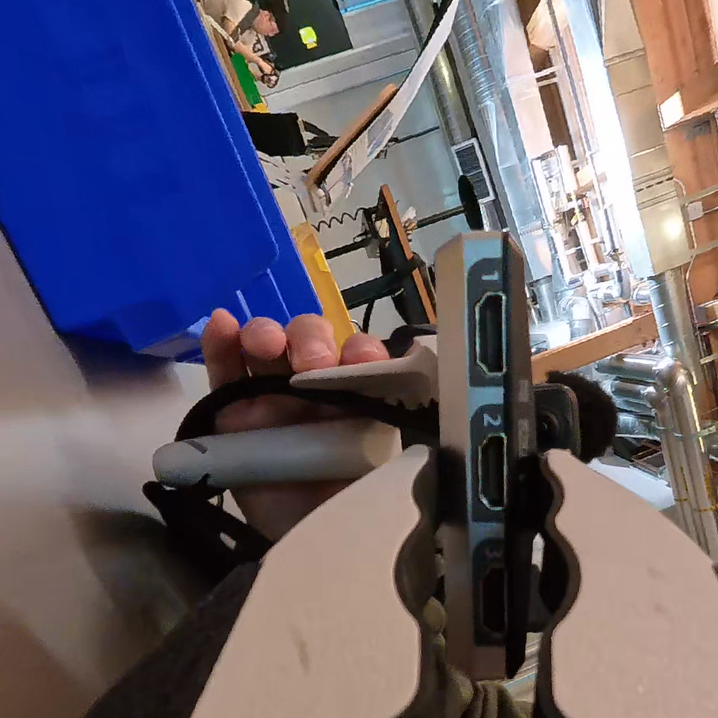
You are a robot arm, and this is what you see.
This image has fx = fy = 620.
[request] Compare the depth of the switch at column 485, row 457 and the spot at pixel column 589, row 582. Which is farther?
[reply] the switch at column 485, row 457
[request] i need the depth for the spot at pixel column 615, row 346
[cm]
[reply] 423 cm
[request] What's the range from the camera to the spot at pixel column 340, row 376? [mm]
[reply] 208 mm
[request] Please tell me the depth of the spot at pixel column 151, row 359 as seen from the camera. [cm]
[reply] 42 cm
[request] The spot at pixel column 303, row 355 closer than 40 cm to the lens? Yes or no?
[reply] yes
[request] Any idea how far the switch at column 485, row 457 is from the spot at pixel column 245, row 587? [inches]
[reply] 2 in
